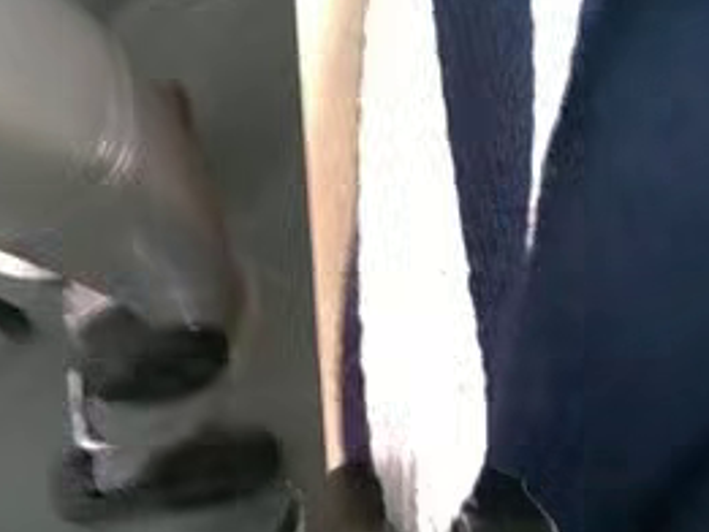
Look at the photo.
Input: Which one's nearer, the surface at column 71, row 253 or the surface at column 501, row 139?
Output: the surface at column 501, row 139
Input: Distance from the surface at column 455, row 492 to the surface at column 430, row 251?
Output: around 19 millimeters
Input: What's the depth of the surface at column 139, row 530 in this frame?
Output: around 1076 millimeters
